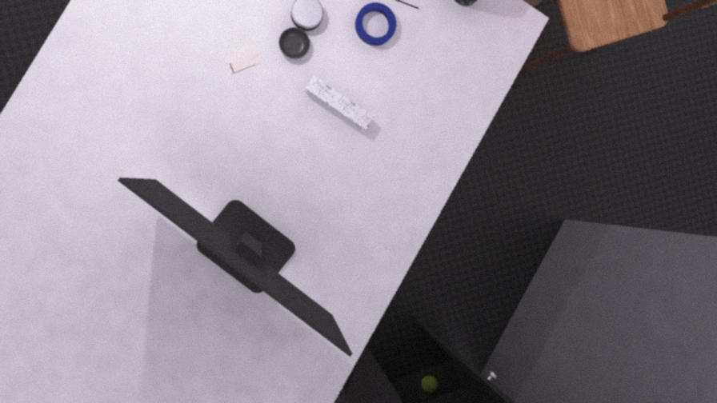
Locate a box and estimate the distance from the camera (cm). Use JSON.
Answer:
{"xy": [338, 103], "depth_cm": 149.6}

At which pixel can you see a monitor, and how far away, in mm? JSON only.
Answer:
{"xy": [245, 253], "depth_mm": 1229}

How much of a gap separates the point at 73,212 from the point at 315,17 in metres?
0.797

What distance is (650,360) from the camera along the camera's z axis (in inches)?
67.94

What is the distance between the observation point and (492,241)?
258.1 cm

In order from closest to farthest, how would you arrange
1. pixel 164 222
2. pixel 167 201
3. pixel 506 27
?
pixel 167 201 → pixel 164 222 → pixel 506 27

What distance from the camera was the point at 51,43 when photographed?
4.633 ft

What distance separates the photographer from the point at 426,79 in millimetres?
1572

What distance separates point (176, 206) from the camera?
3.981ft

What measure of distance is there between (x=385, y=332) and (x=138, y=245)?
134.0cm

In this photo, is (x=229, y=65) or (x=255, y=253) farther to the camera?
(x=229, y=65)

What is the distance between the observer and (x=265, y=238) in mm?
1502

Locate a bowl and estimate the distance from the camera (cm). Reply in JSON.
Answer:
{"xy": [294, 42], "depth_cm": 150.5}

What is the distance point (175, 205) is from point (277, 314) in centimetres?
45.6

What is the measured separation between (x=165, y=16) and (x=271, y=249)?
26.14 inches

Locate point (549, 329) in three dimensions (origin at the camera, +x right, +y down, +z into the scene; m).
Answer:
(0.772, 0.520, 2.285)

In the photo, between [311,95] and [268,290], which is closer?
[268,290]

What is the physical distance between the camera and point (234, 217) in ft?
4.881

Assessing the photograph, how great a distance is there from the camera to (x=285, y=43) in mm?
1501

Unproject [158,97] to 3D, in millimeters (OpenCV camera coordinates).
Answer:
(-515, -269, 1457)
